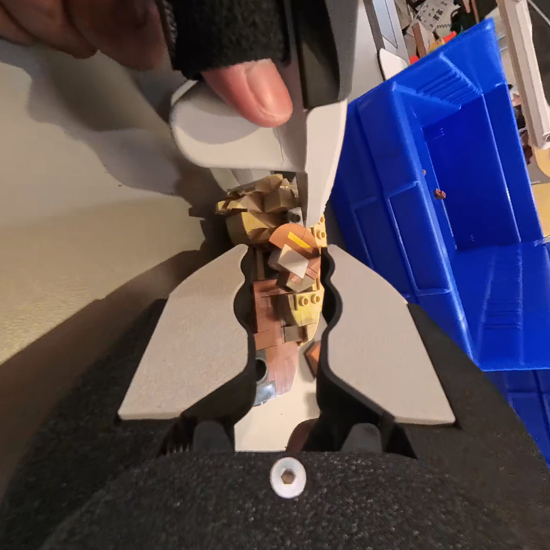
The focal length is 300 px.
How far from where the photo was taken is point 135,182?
0.443 ft

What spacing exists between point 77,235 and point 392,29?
62.7cm

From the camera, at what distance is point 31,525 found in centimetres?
5.0

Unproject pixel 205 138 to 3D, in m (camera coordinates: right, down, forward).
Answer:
(-0.024, -0.047, 0.104)

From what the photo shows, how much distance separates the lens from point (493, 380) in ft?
0.929

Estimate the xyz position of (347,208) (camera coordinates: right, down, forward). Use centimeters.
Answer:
(5.7, -5.2, 23.0)

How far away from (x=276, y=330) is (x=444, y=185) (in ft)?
1.299

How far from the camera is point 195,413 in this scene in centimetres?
6.5

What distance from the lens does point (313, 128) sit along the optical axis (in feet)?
0.335

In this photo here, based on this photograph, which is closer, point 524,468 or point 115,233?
point 524,468

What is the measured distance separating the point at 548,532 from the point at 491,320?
0.249 meters

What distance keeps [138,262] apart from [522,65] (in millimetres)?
568

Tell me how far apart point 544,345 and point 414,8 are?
555.9 centimetres

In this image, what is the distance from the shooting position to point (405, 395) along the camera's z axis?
0.067 meters

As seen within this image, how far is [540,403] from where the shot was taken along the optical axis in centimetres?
26.3

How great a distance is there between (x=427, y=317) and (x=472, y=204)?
407 mm

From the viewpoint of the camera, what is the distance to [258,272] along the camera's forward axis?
0.140m

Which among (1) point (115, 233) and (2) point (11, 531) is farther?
(1) point (115, 233)

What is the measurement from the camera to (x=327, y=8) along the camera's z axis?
78 mm

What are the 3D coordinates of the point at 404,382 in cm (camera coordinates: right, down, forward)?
(3.0, 2.5, 7.0)

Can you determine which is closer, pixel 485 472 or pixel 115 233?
pixel 485 472
